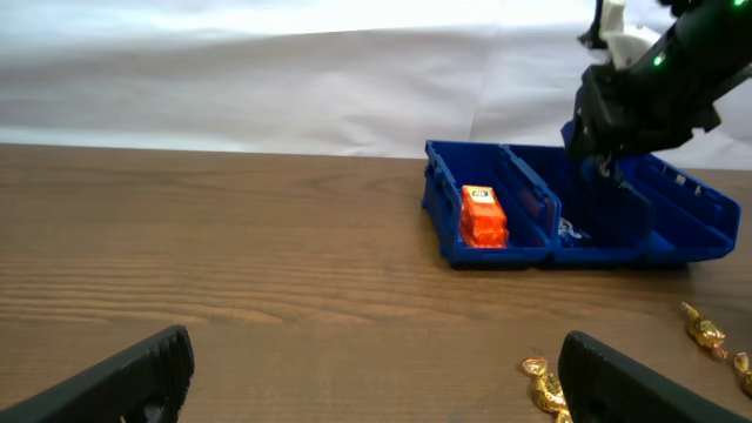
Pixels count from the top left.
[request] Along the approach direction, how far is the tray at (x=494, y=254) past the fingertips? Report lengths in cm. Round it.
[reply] 25
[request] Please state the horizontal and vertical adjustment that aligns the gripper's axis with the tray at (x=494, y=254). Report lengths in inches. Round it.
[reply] 4 right; 5 down
